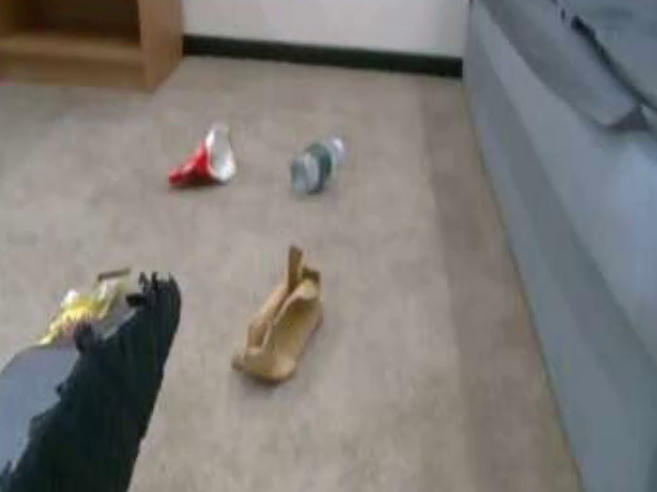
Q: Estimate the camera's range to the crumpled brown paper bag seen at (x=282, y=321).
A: The camera is 78.2 cm from the crumpled brown paper bag seen at (x=282, y=321).
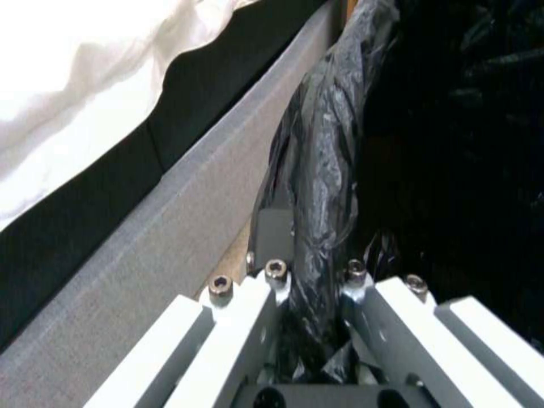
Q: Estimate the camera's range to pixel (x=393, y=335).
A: The camera is 7.8 cm from pixel (x=393, y=335).
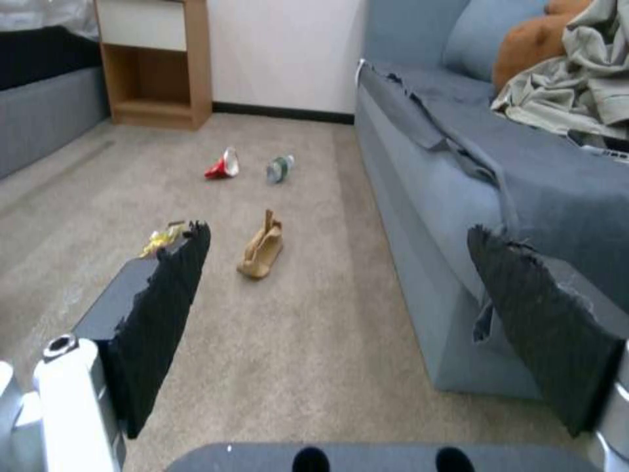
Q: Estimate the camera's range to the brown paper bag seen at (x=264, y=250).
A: The camera is 78.1 cm from the brown paper bag seen at (x=264, y=250).
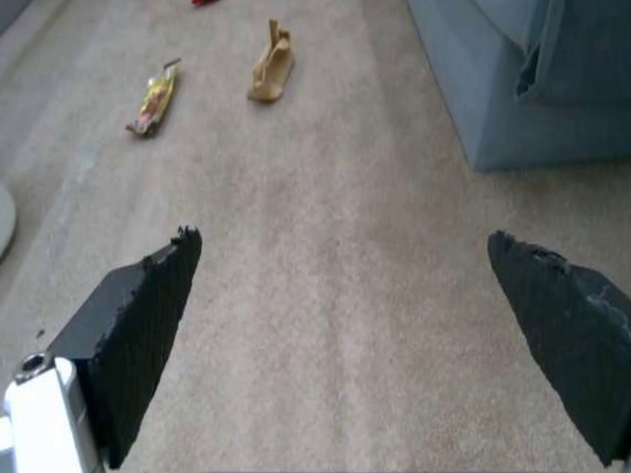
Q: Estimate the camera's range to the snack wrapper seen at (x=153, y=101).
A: The camera is 78.7 cm from the snack wrapper seen at (x=153, y=101).
